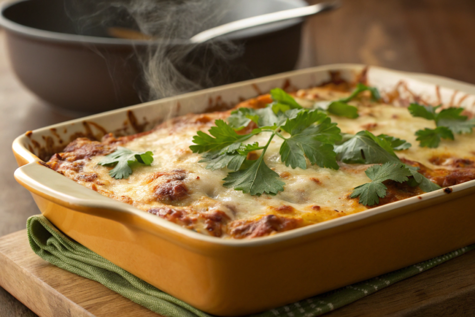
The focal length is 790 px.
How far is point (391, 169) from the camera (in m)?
0.447
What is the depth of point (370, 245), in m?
0.406
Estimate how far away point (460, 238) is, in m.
0.444
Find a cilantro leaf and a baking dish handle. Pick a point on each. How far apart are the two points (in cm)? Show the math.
Cilantro leaf: pixel (219, 139), depth ≈ 46.4 cm
Baking dish handle: pixel (68, 191), depth ≈ 39.9 cm
Offset in the image plane ≈ 8.0 cm
Depth offset = 46.4 - 39.9 = 6.5 cm
Straight-line distance = √(offset in the image plane² + depth offset²) = √(8.0² + 6.5²) = 10.3 cm
